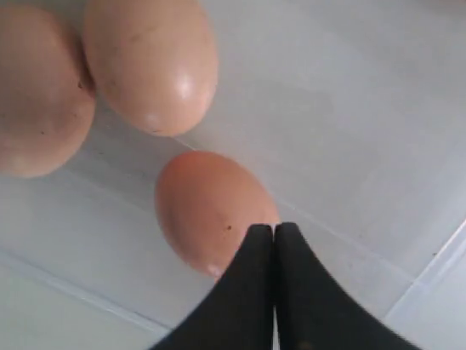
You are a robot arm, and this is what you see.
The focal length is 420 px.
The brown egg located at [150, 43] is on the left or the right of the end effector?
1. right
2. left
2
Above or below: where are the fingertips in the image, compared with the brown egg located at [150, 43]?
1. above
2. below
2
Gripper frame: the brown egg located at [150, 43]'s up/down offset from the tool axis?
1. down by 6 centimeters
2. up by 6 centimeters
2
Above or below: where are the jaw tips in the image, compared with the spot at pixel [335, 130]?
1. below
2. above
1
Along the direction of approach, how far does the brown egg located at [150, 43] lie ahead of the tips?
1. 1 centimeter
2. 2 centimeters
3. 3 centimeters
3
